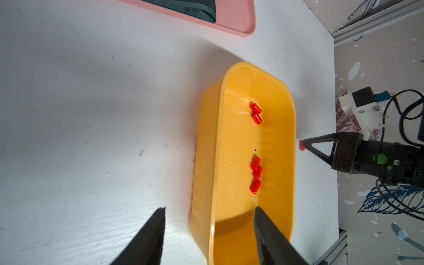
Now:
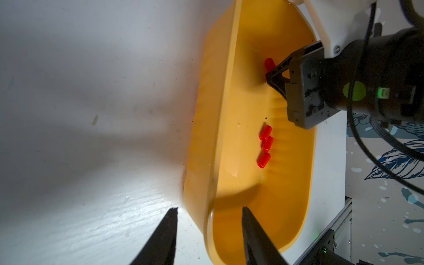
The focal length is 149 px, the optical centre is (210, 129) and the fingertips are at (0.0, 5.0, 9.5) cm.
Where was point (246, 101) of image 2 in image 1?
[237, 136]
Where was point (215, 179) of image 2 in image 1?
[215, 203]
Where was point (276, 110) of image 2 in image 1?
[263, 143]
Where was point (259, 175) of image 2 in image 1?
[252, 200]
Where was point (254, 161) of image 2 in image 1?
[247, 188]
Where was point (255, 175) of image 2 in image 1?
[249, 200]
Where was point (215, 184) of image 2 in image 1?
[215, 208]
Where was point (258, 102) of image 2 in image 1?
[247, 137]
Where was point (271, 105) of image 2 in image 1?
[259, 139]
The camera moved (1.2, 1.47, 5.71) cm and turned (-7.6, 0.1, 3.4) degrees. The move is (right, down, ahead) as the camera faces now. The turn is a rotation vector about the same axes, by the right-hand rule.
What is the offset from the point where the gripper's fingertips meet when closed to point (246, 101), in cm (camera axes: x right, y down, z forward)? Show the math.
Same point in image 1: (237, 136)
Lens distortion: small, but non-square pixels can throw off triangulation
Depth by eye ~ 19.2 cm
Right of the camera ~ 4.7 cm
Down from the camera ~ -3.4 cm
Offset = (right, down, depth) - fingertips = (4.7, -3.4, 19.2) - (0.0, 5.0, 9.5) = (4.7, -8.4, 9.7) cm
If I closed now, would that point be between the fingertips? no
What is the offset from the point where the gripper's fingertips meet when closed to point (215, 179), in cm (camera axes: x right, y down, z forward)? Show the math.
Same point in image 1: (215, 203)
Lens distortion: small
With the camera's turn undone = (215, 203) rotated by (7.6, -0.1, -3.4) degrees = (218, 179)
Shift in x = 218 - 215 = 3 px, too small to triangulate
Depth by eye ~ 9.6 cm
Right of the camera ~ 0.3 cm
Down from the camera ~ 3.0 cm
Offset = (right, down, depth) - fingertips = (0.3, 3.0, 9.6) - (0.0, 5.0, 9.5) = (0.3, -2.0, 0.1) cm
If I closed now, would that point be between the fingertips? maybe
